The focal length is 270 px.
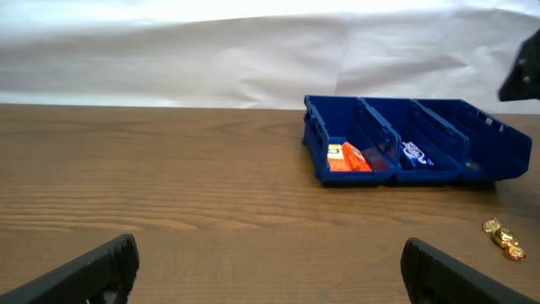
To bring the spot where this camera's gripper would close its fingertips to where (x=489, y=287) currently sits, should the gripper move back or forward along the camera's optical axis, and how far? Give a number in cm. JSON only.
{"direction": "back", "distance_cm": 3.4}

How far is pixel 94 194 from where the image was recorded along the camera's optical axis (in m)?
0.363

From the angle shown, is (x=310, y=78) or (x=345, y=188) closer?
(x=345, y=188)

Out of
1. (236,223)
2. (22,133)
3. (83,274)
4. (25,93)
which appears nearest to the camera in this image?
(83,274)

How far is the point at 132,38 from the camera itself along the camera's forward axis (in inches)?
21.50

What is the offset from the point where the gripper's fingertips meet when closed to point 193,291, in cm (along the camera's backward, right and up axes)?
(-16.1, -6.7, -9.6)

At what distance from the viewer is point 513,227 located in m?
0.346

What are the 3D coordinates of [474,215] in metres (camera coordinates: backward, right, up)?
(-0.361, 0.281, -0.084)

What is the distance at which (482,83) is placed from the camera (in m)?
0.618

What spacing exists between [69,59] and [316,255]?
2.019 feet

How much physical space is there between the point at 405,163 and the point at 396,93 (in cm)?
26.9

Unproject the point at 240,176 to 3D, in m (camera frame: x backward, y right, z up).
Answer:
(-0.411, -0.036, -0.036)

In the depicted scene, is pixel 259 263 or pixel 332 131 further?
pixel 332 131

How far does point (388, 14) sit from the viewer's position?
1.711 ft

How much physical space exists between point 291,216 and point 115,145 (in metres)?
0.331

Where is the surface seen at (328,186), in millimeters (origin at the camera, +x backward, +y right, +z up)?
(-403, 95, -49)

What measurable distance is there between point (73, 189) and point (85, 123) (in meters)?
0.215

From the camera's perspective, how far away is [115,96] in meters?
0.607

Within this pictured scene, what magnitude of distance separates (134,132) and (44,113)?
0.222 m

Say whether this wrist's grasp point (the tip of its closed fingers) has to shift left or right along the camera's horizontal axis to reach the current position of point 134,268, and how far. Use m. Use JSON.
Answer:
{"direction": "left", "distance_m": 0.048}

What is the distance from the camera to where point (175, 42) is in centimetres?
55.0

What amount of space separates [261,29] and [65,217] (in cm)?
44.9

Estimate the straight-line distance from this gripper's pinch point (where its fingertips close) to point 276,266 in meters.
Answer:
0.206

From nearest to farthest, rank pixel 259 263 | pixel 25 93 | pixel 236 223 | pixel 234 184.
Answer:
pixel 259 263 < pixel 236 223 < pixel 234 184 < pixel 25 93

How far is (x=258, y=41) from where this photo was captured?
0.547 meters

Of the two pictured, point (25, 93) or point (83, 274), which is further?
point (25, 93)

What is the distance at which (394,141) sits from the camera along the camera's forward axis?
1.213 ft
